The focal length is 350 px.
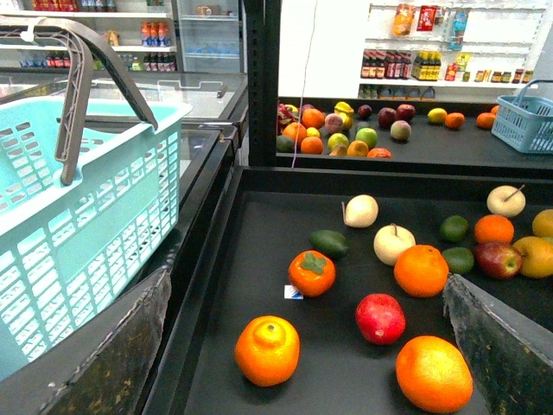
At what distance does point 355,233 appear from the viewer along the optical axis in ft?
2.705

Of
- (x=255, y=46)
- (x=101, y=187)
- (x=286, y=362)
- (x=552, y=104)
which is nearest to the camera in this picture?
(x=101, y=187)

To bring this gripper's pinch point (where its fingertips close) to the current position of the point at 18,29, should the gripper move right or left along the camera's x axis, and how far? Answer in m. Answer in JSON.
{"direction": "left", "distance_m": 0.203}

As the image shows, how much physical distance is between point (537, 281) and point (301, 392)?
1.819ft

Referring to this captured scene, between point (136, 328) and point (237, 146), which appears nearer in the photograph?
point (136, 328)

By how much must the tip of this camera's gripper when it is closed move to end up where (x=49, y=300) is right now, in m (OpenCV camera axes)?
(-0.214, 0.059, 0.207)

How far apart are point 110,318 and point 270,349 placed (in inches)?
16.76

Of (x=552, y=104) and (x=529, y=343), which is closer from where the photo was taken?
(x=529, y=343)

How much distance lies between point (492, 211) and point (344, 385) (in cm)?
67.1

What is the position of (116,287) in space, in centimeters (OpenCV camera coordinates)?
(-19.7, 9.4, 42.3)

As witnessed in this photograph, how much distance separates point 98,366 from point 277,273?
2.096 ft

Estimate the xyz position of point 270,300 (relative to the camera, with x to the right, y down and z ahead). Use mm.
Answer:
(-10, 163, 634)

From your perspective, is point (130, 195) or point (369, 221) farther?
point (369, 221)

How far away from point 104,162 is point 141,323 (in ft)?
0.996

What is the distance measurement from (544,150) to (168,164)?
147.1 centimetres

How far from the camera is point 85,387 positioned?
0.064 metres

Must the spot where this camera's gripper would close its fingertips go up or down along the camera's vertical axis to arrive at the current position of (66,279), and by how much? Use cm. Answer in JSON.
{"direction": "down", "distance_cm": 4.4}

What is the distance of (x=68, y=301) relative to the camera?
33.9 centimetres

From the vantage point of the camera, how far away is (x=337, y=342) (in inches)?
21.97

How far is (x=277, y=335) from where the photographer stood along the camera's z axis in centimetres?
47.6

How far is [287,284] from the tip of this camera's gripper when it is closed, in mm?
582

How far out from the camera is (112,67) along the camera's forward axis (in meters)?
0.314

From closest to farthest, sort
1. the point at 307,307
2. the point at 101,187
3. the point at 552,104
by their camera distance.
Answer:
the point at 101,187 < the point at 307,307 < the point at 552,104

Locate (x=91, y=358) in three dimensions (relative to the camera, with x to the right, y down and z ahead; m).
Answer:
(-0.035, 0.028, 0.065)

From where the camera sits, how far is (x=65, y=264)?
32.4 cm

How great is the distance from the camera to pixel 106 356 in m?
0.069

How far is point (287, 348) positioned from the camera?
47.5cm
